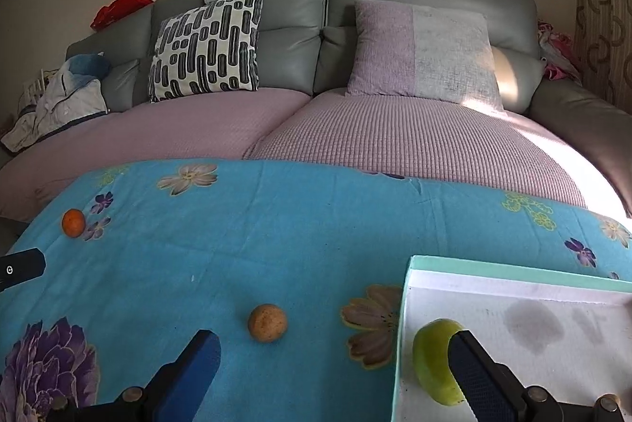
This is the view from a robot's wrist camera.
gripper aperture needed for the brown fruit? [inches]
1.0 inches
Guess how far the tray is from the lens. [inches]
7.6 inches
